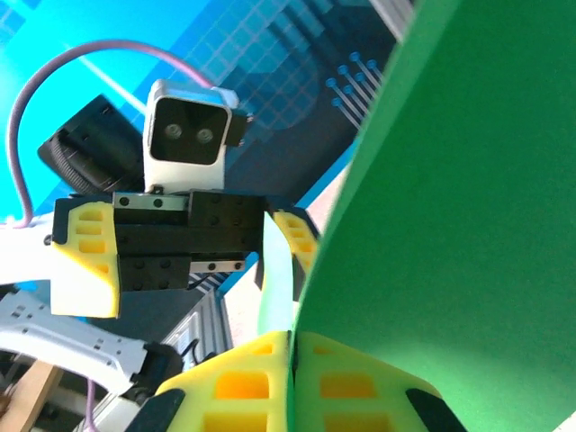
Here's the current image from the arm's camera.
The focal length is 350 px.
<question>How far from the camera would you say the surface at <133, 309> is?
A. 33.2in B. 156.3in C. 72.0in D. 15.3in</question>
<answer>A.</answer>
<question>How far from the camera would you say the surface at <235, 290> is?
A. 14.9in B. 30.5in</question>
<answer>B.</answer>
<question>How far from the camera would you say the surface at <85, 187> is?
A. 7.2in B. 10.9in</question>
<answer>B.</answer>
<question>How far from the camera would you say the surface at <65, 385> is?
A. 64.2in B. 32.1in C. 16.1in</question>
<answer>A.</answer>
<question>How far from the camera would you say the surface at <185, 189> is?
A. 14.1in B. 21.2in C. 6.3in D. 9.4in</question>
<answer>D.</answer>
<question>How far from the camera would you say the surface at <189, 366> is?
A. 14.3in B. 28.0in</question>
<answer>B.</answer>
